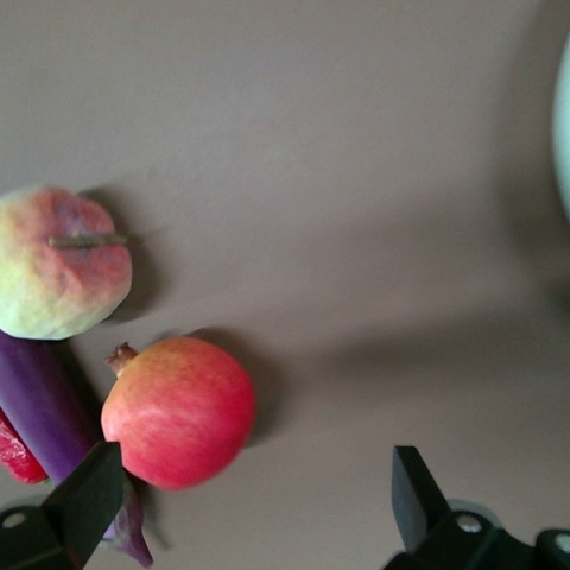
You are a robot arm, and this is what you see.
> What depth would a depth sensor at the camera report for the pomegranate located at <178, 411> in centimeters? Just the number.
21.4
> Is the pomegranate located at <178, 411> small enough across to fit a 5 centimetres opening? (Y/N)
N.
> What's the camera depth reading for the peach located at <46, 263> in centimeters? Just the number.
20.9
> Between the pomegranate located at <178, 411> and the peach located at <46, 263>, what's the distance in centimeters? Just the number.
9.1
